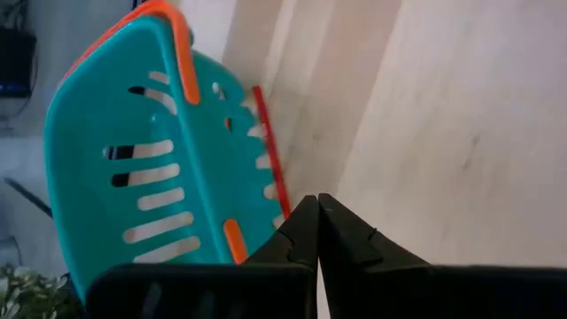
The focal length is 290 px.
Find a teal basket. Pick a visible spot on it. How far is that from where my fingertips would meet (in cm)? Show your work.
Where the fingertips would meet: at (312, 212), depth ≈ 11.0 cm
Teal basket: at (120, 107), depth ≈ 25.9 cm
Ahead = object depth − fingertip depth = 25.9 − 11.0 = 14.9 cm
Right of the fingertips ≈ -16.0 cm
Down from the fingertips ≈ -6.9 cm
Distance = √(ahead² + right² + down²) = √(14.9² + (-16.0)² + (-6.9)²) = 22.9 cm
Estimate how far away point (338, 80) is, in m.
0.218
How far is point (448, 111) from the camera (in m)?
0.187
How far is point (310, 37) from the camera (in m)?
0.227
